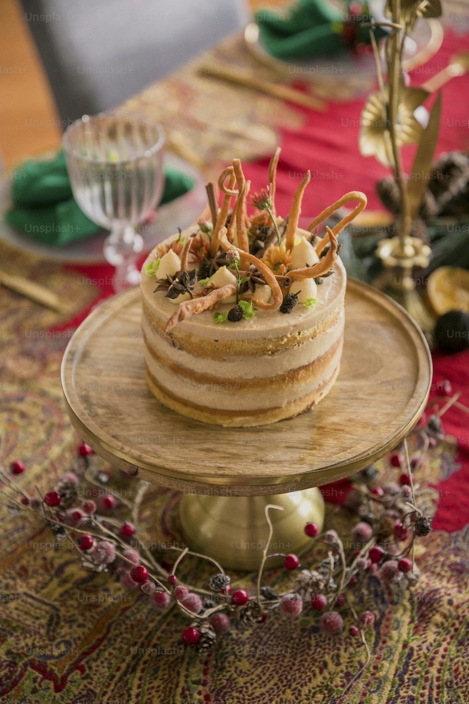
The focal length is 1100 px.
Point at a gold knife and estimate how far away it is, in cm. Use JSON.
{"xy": [264, 87], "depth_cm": 133.6}
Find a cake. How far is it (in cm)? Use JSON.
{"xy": [245, 308], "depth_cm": 80.6}
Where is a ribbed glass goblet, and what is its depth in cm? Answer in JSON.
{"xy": [117, 181], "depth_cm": 106.0}
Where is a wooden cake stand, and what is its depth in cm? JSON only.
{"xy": [247, 454], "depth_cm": 80.7}
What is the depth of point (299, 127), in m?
1.292
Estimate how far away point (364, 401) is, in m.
0.858
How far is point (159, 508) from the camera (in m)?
0.935
